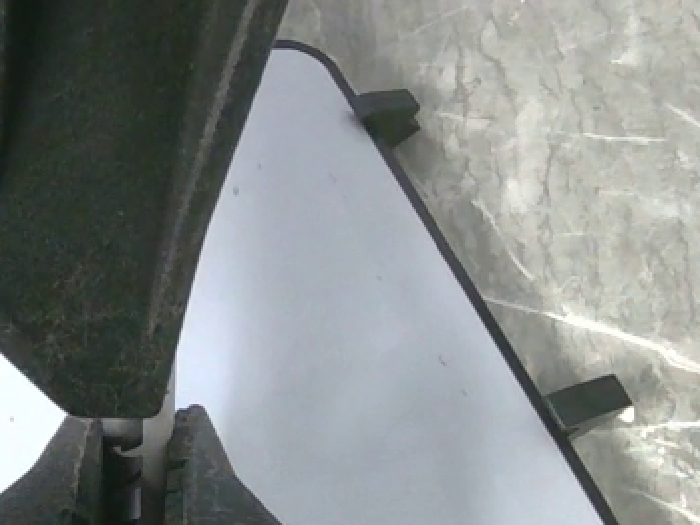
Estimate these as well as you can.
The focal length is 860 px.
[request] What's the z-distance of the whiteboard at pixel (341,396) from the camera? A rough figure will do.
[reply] roughly 11 inches
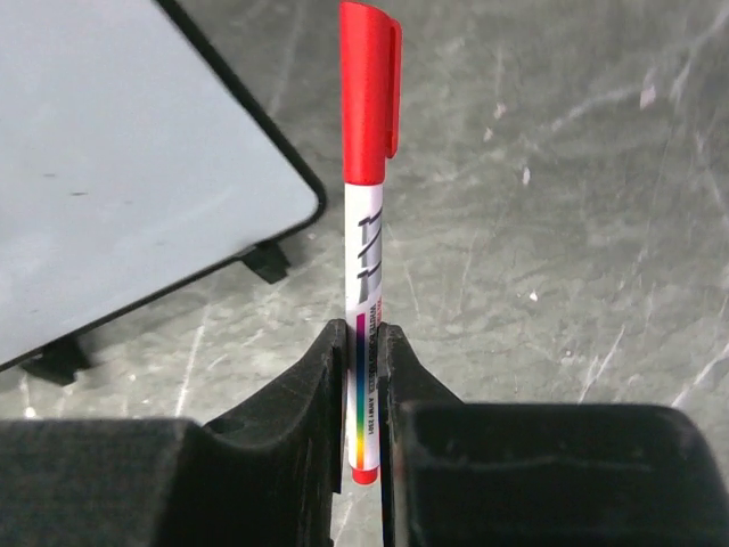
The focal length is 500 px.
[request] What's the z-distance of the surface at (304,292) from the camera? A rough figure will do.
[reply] roughly 12 inches
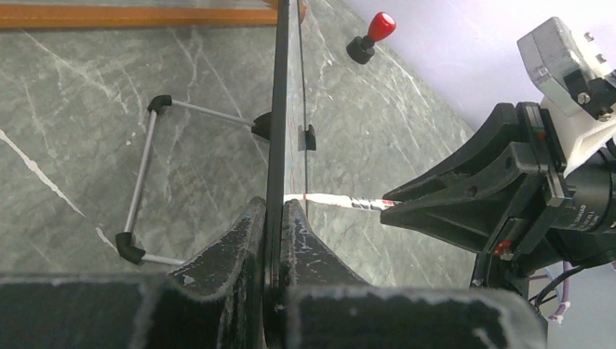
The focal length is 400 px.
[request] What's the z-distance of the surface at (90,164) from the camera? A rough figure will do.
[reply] roughly 12 inches
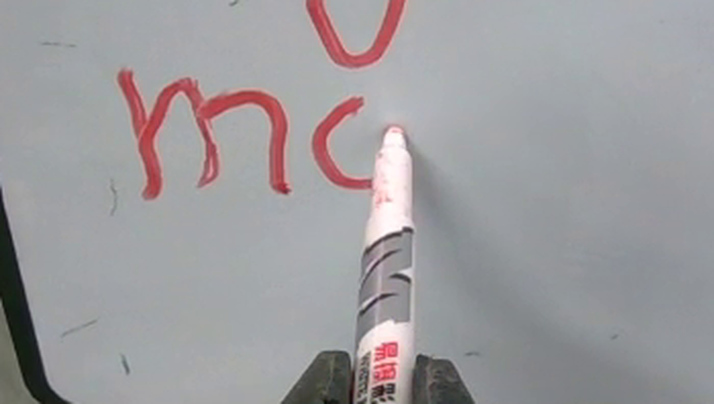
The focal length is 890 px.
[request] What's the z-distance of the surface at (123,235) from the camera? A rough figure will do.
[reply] roughly 8 inches
